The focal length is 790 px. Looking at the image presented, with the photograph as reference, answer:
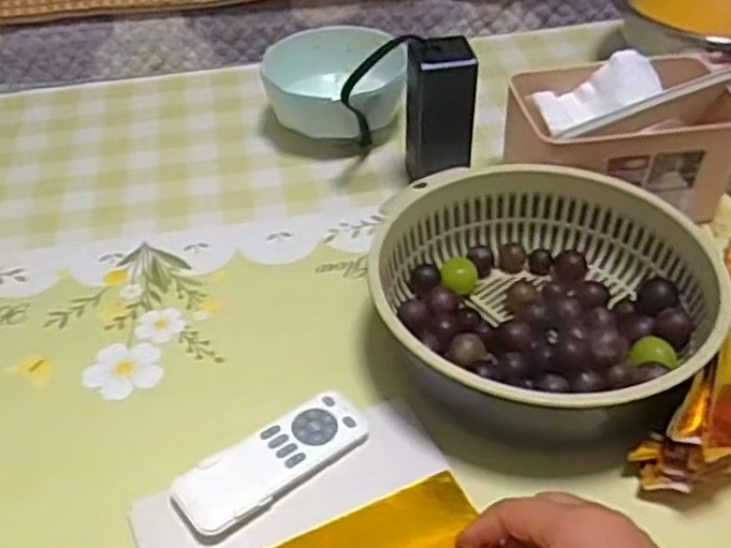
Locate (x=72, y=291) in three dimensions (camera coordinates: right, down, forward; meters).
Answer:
(-0.239, 0.014, 0.633)

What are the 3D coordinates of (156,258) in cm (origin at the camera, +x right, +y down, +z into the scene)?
(-17.7, -1.3, 66.0)

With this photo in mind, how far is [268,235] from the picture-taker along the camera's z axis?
2.249ft

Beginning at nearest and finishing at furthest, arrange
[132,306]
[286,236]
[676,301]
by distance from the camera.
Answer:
1. [676,301]
2. [132,306]
3. [286,236]

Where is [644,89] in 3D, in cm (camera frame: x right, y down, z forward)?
(22.8, -15.1, 66.2)

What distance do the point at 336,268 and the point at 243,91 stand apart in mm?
305

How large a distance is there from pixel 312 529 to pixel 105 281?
0.289 meters

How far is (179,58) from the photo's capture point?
1310 millimetres

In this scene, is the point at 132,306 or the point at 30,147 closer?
the point at 132,306

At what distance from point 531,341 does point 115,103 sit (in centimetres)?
54.8

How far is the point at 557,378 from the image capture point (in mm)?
522

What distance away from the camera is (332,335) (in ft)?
1.938

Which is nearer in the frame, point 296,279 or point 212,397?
point 212,397

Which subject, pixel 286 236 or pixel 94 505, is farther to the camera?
pixel 286 236

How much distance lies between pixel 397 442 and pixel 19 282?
1.153 feet

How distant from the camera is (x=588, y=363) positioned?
1.706 ft

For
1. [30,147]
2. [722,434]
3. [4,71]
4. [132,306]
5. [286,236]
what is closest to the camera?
[722,434]

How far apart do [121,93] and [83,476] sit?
0.504 m

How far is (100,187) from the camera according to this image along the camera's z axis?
73.6 cm

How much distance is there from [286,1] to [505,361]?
3.058ft

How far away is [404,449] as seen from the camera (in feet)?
1.674

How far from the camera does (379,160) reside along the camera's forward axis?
75.9cm

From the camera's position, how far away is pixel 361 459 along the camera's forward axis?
502 mm
